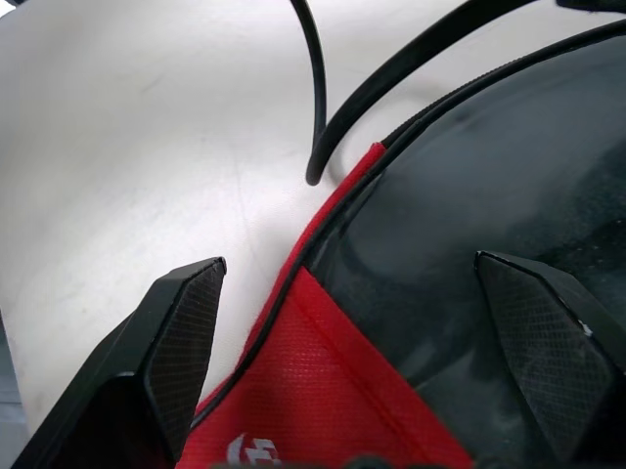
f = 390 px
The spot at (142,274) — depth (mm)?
Looks like 153 mm.
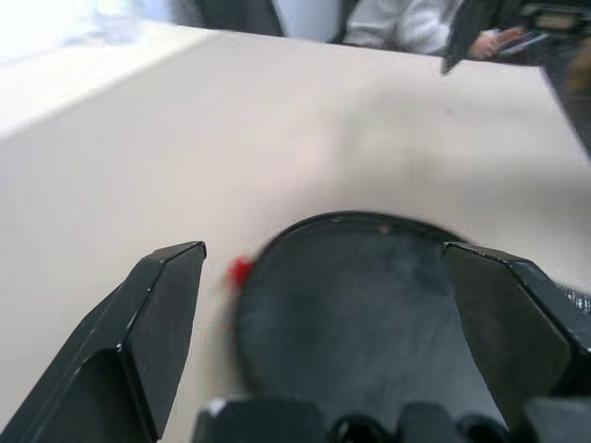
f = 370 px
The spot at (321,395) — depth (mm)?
Looks like 171 mm.
